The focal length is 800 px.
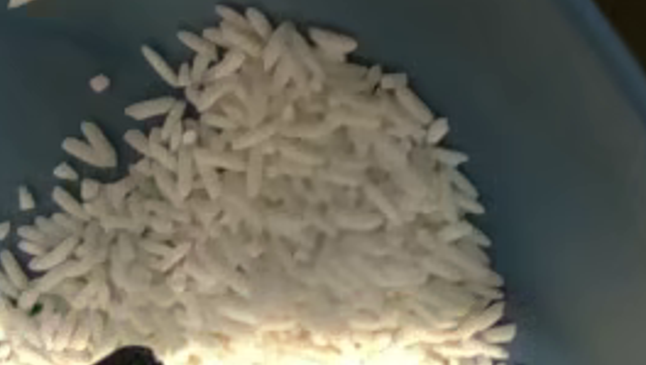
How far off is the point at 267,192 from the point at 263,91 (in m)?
0.013

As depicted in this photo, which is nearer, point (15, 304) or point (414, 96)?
point (414, 96)

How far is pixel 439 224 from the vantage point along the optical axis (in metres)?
0.106

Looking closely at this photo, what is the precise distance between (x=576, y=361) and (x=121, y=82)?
7.2 centimetres

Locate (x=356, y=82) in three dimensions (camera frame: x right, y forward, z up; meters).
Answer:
(0.005, 0.104, 0.013)

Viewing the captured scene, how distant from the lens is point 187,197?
113mm

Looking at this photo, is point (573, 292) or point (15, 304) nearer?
point (573, 292)

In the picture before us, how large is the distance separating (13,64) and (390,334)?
0.207 feet

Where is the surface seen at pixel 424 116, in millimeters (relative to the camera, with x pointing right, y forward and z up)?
(13, 103, 9)

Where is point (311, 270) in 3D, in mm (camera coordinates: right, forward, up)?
(-1, 110, -12)

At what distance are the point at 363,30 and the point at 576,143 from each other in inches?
1.22

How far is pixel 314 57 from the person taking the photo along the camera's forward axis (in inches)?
4.13

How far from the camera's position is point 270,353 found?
115 millimetres

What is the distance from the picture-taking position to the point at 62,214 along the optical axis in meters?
0.119

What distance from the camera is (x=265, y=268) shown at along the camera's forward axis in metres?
0.112

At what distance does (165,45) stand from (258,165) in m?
0.020

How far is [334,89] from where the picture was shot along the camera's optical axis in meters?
0.105

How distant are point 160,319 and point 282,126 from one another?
32mm

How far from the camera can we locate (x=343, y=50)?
104 mm

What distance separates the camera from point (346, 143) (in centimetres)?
10.6
